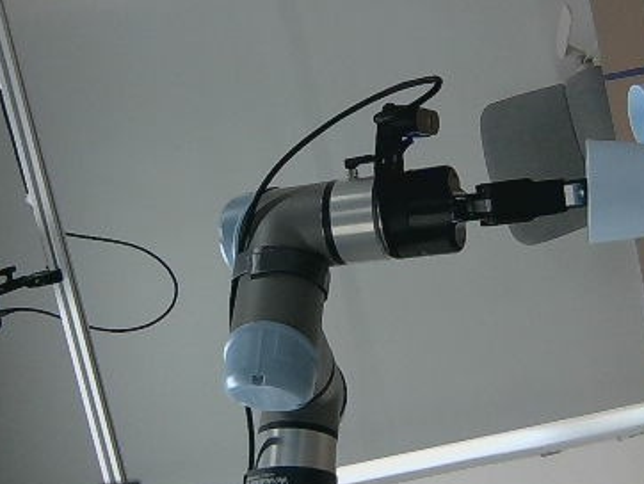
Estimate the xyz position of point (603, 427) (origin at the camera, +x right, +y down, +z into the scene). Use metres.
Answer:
(0.840, 0.553, 2.490)

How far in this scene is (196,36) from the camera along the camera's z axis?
98.51 inches

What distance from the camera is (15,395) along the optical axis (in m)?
2.62

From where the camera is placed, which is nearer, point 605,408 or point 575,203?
point 575,203

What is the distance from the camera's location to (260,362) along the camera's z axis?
2.166 ft

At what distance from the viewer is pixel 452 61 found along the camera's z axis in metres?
2.45

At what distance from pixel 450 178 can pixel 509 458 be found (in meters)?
1.96

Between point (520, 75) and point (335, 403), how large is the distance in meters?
1.89

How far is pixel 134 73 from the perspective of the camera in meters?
2.53

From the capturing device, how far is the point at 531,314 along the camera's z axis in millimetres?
2513

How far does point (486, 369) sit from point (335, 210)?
76.40 inches

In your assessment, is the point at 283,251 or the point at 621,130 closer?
the point at 283,251

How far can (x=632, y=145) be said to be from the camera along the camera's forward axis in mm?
648

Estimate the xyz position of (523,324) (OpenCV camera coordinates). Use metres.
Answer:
(0.612, 0.250, 2.520)

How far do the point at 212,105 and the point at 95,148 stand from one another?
39.3 centimetres

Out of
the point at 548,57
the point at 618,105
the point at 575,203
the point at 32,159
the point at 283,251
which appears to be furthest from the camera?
the point at 548,57

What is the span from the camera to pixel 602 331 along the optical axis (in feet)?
8.20

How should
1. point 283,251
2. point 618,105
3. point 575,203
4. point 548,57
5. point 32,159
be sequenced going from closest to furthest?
point 575,203
point 283,251
point 618,105
point 32,159
point 548,57

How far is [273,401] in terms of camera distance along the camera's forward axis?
67.4cm

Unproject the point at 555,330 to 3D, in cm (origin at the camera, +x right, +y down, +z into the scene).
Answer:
(70.7, 26.6, 251.3)

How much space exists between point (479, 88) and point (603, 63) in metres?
1.20

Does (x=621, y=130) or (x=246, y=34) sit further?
(x=246, y=34)

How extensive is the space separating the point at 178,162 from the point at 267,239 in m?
1.88
